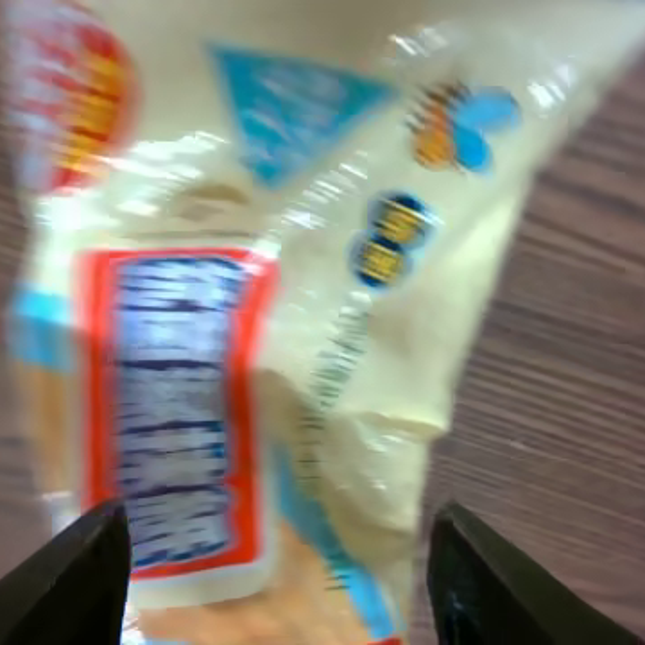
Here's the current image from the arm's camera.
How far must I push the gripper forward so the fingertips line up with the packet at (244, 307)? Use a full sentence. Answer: Along the gripper's pointing direction, the packet at (244, 307) lies ahead of the fingertips by 1.9 in.
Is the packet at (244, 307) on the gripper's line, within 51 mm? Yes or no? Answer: yes
